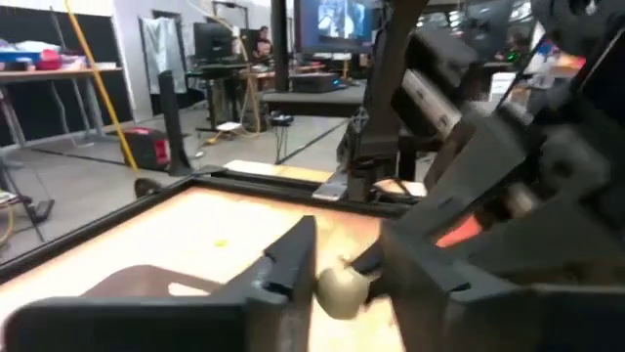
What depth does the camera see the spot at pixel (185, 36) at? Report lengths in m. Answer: 4.64 m.
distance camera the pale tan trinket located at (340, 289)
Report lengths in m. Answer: 0.10 m.
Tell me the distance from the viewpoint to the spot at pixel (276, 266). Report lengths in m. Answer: 0.07 m.
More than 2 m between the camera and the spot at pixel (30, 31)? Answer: Yes.
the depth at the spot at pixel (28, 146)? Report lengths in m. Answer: 3.81 m.
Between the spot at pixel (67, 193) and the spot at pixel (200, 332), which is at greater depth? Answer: The spot at pixel (67, 193).
